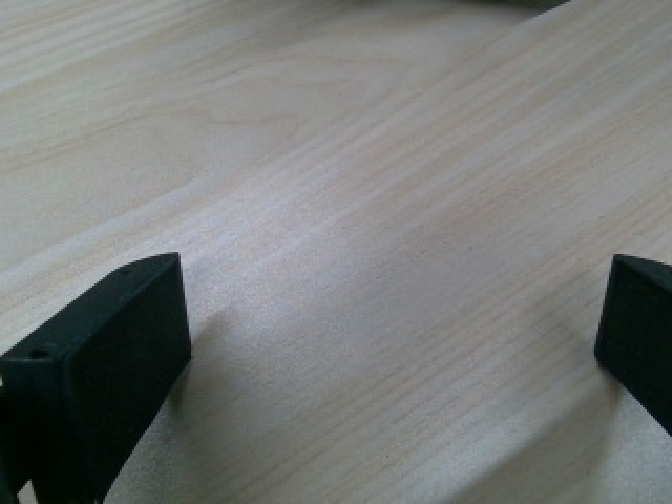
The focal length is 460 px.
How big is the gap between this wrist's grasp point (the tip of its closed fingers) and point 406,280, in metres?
0.030

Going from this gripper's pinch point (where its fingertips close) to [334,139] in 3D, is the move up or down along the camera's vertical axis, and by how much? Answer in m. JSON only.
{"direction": "up", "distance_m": 0.049}

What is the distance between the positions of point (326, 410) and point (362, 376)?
0.53 inches

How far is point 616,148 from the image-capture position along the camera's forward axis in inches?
6.48

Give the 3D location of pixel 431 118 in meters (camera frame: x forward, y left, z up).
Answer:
(0.174, -0.037, 0.051)

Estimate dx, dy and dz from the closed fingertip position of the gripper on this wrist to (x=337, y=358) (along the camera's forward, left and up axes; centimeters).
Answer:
(1.9, 1.3, -2.3)

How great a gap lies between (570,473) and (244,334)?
0.314ft

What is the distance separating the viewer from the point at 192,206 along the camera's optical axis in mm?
158

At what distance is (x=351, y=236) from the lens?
151 mm

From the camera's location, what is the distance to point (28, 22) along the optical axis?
210 millimetres

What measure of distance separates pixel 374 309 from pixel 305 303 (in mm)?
21

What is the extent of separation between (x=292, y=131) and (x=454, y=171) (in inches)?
2.44

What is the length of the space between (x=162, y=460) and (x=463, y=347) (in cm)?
8.3

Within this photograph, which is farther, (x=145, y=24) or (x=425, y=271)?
(x=145, y=24)

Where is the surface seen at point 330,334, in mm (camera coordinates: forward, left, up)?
(135, 1, -24)

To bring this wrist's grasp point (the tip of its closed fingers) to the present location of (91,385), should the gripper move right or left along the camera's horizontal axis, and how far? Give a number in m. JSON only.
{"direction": "left", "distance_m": 0.050}

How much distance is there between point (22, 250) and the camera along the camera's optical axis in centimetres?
15.2

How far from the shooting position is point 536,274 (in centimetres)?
14.2

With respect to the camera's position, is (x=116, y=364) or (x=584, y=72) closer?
(x=116, y=364)

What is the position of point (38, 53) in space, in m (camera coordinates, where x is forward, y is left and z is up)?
(0.199, 0.128, 0.085)

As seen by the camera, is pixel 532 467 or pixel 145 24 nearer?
pixel 532 467

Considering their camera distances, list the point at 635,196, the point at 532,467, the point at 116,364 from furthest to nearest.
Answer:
the point at 635,196 > the point at 532,467 > the point at 116,364

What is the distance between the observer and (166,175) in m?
0.165

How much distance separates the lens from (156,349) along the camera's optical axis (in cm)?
8.9

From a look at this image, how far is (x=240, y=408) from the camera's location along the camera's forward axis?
0.126 metres

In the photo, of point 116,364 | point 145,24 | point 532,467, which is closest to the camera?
point 116,364

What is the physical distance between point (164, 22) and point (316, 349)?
0.167 meters
